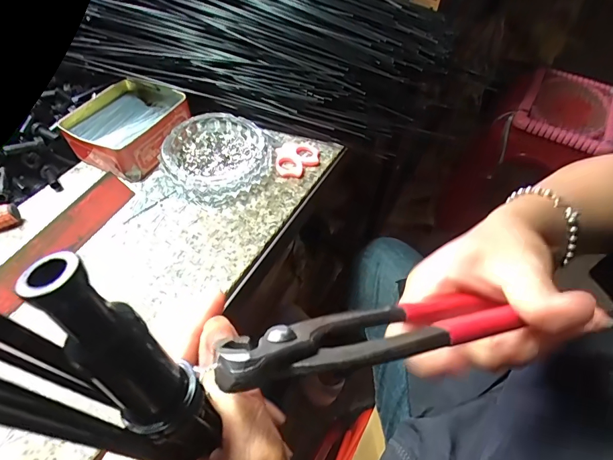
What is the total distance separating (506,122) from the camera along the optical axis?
0.979 metres

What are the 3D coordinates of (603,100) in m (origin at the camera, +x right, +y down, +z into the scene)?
(0.890, -0.389, 1.122)

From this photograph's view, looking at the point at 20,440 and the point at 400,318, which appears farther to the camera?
the point at 20,440

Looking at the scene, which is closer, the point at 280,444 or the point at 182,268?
the point at 280,444

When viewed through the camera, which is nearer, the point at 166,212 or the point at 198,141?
the point at 166,212

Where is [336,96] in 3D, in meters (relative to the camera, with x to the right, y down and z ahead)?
(0.037, -0.167, 0.469)

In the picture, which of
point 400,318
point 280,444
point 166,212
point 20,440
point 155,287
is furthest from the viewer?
point 166,212

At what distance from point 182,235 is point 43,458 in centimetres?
20.9

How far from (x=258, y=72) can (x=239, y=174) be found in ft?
0.440

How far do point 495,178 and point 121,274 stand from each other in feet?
3.678

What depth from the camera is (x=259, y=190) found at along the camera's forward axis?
1.419 ft

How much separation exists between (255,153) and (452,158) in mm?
818

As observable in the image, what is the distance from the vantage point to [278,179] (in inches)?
17.48

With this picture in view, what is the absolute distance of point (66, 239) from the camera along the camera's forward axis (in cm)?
37.0

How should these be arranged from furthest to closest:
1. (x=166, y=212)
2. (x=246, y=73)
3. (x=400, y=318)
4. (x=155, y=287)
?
(x=246, y=73) → (x=166, y=212) → (x=155, y=287) → (x=400, y=318)

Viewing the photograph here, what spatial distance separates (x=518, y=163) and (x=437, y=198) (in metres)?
0.271

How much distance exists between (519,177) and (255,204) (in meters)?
1.017

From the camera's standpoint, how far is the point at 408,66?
0.472 m

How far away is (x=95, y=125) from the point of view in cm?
45.4

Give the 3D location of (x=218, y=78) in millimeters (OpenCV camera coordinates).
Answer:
(-109, -187, 463)

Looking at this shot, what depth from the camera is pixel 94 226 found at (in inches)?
15.26

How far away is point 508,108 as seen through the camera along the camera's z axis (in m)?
0.939

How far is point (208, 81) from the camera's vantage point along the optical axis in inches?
18.30
